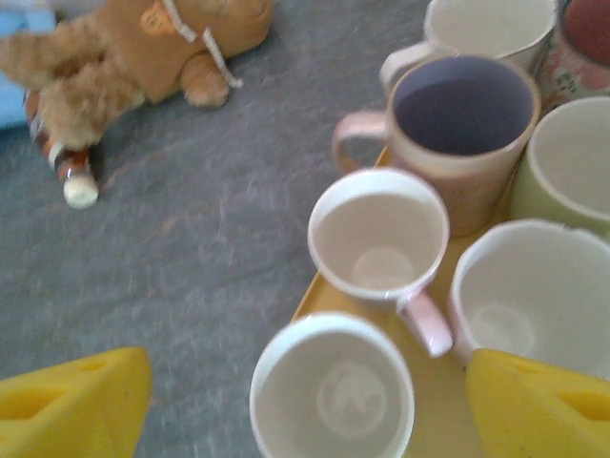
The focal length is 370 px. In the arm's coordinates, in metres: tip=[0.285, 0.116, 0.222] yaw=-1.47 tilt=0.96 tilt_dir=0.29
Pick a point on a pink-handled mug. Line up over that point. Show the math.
Pink-handled mug: at (381, 234)
Where the gripper would land: (381, 399)
Error right in the picture ≈ 0.012 m
Error up in the picture ≈ 0.113 m
Picture right, in the arm's axes = (cos(yaw), sin(yaw)) = (cos(-1.47), sin(-1.47)) = (0.101, -0.995)
Picture up, in the arm's axes = (-sin(yaw), cos(yaw)) = (0.995, 0.101)
Move = error right × picture right + error up × picture up = 0.012 × (0.101, -0.995) + 0.113 × (0.995, 0.101) = (0.114, -0.001) m
Goal = tip + move = (0.285, 0.116) + (0.114, -0.001) = (0.399, 0.115) m
Distance to move = √(0.114² + (-0.001)²) = 0.114 m
Lined up to begin with (within 0.02 m)? 0.114 ≥ 0.02, so no
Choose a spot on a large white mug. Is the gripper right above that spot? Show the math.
Large white mug: at (534, 287)
Where the gripper would land: (381, 399)
Error right in the picture ≈ 0.104 m
Error up in the picture ≈ 0.060 m
Picture right, in the arm's axes = (cos(yaw), sin(yaw)) = (cos(-1.47), sin(-1.47)) = (0.101, -0.995)
Picture up, in the arm's axes = (-sin(yaw), cos(yaw)) = (0.995, 0.101)
Move = error right × picture right + error up × picture up = 0.104 × (0.101, -0.995) + 0.060 × (0.995, 0.101) = (0.070, -0.097) m
Goal = tip + move = (0.285, 0.116) + (0.070, -0.097) = (0.355, 0.019) m
Distance to move = √(0.070² + (-0.097)²) = 0.120 m
Lined up (within 0.02 m)? 0.120 ≥ 0.02, so no
